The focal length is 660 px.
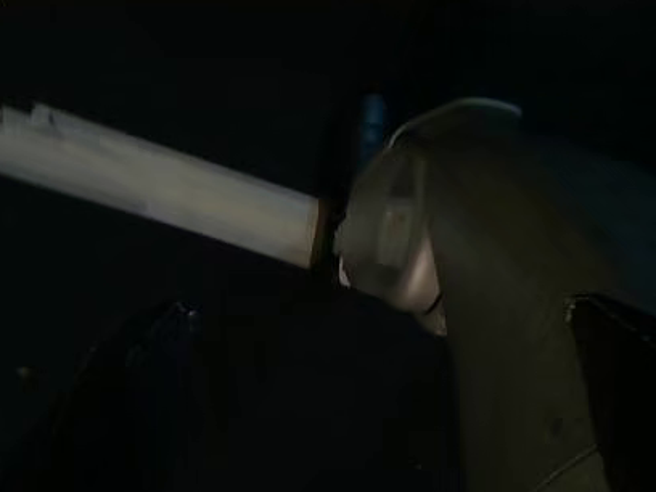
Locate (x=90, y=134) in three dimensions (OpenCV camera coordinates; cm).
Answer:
(-20.7, -9.8, 57.0)

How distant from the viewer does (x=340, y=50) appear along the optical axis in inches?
22.64

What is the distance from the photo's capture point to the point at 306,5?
1.848 feet

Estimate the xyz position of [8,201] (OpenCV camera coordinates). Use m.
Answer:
(-0.282, -0.039, 0.578)

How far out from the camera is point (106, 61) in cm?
56.1

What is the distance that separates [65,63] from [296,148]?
0.210 metres

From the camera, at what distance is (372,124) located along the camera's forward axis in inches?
23.18

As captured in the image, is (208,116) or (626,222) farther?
(208,116)

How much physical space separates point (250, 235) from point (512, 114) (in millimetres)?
364

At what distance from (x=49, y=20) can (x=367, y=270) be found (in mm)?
389

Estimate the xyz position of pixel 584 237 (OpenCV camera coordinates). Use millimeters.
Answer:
(58, -2, 148)

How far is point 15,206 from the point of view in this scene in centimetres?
57.9

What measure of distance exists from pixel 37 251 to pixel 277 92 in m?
0.258

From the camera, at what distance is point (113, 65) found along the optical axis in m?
0.562

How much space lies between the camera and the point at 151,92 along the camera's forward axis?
569 mm

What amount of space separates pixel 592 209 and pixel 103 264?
0.513 m

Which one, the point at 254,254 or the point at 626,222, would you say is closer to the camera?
the point at 626,222

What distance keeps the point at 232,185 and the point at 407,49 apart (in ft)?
0.653

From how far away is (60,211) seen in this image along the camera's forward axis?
1.909 ft

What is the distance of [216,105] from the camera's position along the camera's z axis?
0.577m
